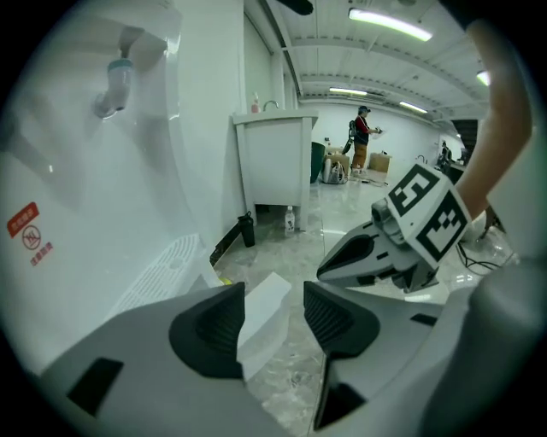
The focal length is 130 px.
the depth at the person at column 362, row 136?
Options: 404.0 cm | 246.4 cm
246.4 cm
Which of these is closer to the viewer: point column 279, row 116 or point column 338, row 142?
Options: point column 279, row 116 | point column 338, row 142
point column 279, row 116
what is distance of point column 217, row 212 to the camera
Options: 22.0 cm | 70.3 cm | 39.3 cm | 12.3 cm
70.3 cm
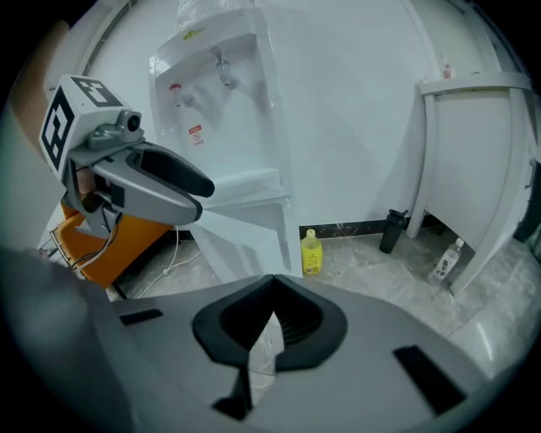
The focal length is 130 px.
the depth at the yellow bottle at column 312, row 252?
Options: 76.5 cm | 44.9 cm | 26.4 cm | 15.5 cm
44.9 cm
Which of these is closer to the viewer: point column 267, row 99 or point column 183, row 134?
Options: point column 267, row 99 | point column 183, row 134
point column 267, row 99
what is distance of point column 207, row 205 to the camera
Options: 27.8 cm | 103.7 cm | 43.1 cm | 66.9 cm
27.8 cm
